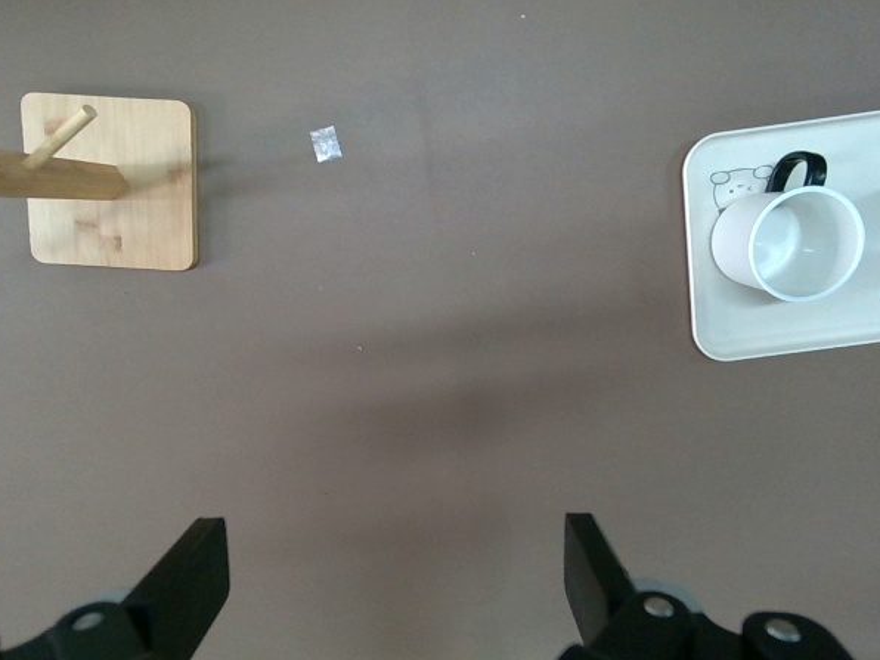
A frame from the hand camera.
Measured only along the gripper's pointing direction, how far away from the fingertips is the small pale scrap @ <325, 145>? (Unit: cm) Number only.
39.7
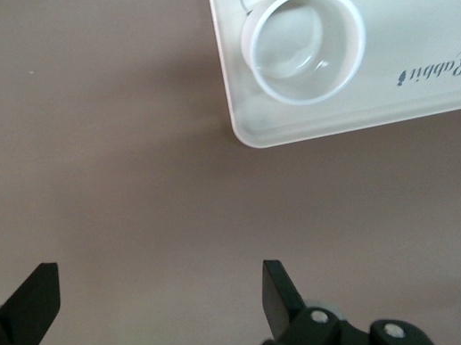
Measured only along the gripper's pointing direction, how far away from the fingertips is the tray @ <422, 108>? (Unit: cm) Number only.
23.4
